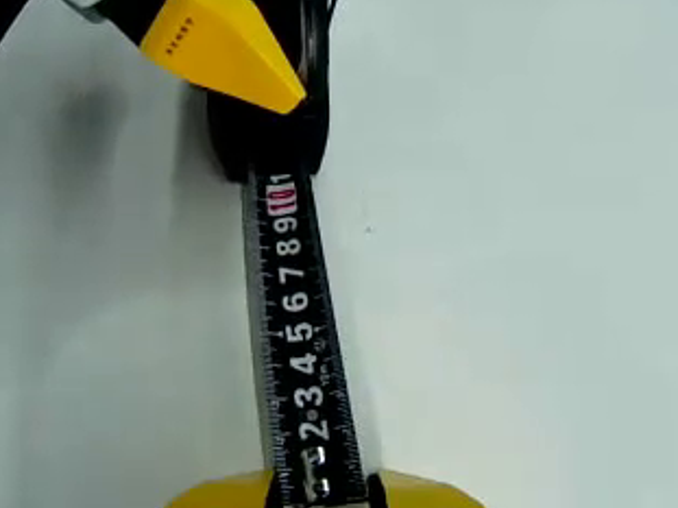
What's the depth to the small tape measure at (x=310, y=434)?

12 centimeters

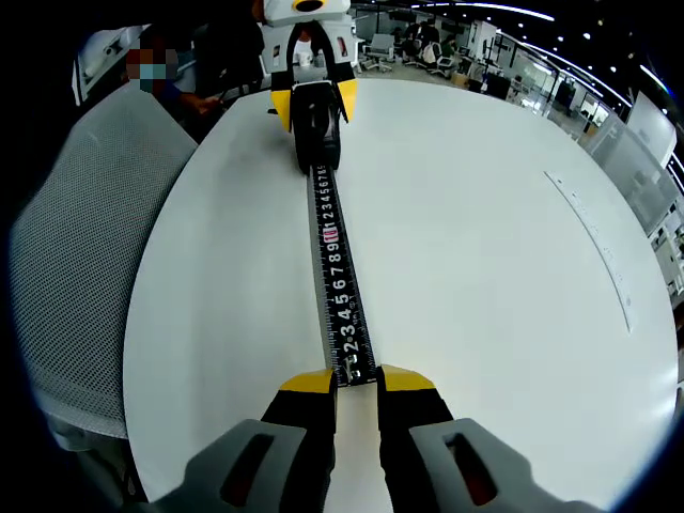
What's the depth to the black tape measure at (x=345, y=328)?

13 centimeters

